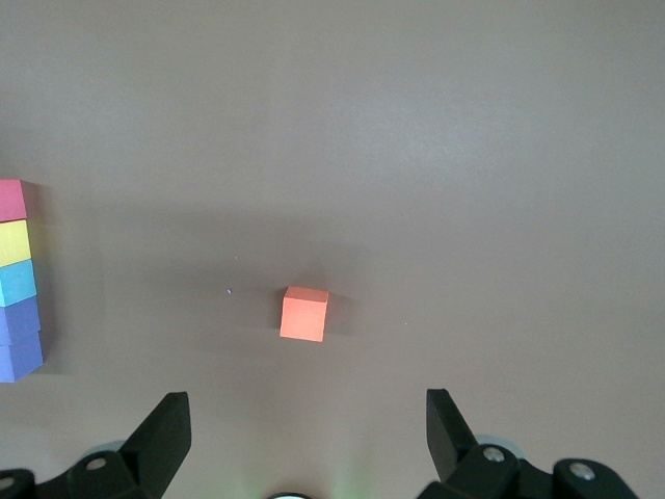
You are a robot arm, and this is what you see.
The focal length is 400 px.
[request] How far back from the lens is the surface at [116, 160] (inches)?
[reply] Depth: 23.5 inches.
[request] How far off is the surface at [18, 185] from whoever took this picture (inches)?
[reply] 23.7 inches from the camera.
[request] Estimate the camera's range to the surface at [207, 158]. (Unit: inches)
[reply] The surface at [207, 158] sits about 23.3 inches away.
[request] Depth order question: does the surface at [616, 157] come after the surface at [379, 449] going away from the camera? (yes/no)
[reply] No
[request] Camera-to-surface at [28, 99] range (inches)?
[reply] I'd say 22.9 inches.
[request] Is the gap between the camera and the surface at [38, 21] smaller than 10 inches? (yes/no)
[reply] No
